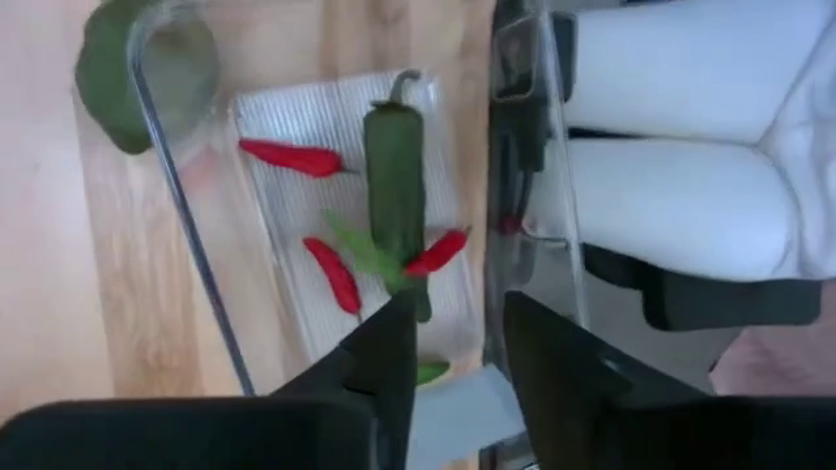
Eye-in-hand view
lateral correction for the green pepper at pixel x=393, y=122: left
required vertical end effector shift to the green pepper at pixel x=393, y=122, wrist frame (mm; use signs: + is down): -37
fingertip approach offset of the green pepper at pixel x=393, y=122 (mm): 138
